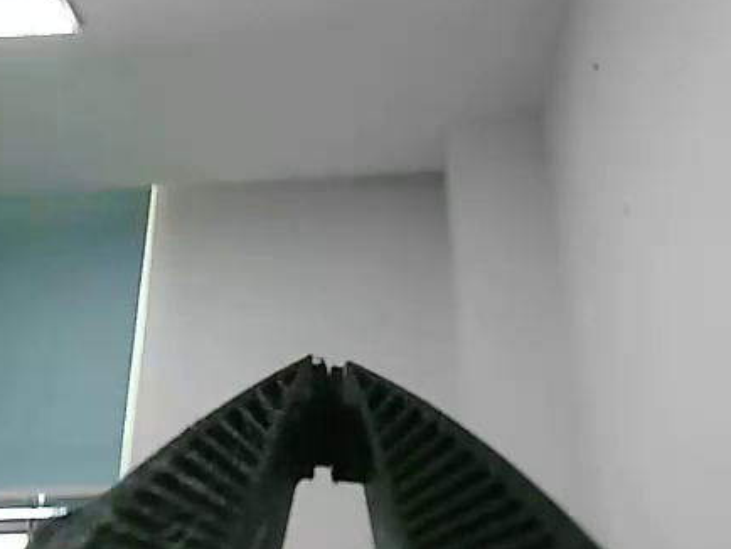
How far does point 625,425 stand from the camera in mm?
1187

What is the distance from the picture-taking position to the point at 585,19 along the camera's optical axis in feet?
3.998

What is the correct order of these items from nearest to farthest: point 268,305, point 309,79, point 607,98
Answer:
point 607,98 < point 309,79 < point 268,305

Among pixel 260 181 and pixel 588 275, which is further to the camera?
pixel 260 181

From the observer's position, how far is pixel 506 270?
1.475 meters

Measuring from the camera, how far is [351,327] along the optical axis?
160.3 cm

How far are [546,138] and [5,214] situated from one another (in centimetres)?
143.3

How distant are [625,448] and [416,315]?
522 mm

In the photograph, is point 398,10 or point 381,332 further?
point 381,332

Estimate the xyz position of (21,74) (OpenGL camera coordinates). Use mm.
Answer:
(-629, 365, -1391)

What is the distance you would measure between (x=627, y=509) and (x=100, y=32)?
1.158 meters

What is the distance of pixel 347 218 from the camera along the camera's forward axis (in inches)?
66.26

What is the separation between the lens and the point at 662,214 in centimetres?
96.0

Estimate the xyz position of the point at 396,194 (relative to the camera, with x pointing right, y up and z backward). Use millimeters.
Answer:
(69, 177, -1680)

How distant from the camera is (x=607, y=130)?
3.784ft

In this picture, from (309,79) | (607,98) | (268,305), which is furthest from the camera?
(268,305)

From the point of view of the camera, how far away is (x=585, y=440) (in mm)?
1375

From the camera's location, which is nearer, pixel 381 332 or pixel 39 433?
pixel 381 332

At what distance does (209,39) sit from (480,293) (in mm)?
681

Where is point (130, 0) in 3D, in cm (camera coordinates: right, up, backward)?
(-37.7, 44.0, -121.5)

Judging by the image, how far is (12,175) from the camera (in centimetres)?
173.2

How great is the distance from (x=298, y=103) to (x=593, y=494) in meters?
0.889

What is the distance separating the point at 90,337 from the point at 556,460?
1.180 m
